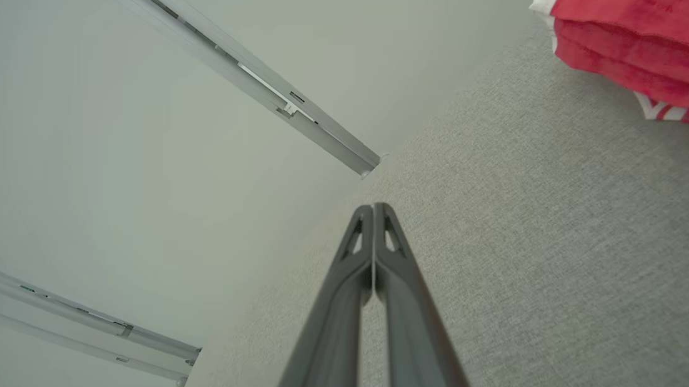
Looking at this photo, what's the depth of the spot at column 38, row 30? (in centimetres) Return JSON. Answer: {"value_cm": 62.6}
how far away is the spot at column 391, row 259 from the camera in this shot
(in centimetres) Return JSON. Answer: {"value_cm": 7.9}
Which is at less depth: the spot at column 548, row 263 or the spot at column 66, row 347? Return JSON. Answer: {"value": "spot at column 548, row 263"}
Need the closer of the spot at column 404, row 30 and the spot at column 50, row 348 to the camera. Return JSON. Answer: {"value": "spot at column 404, row 30"}
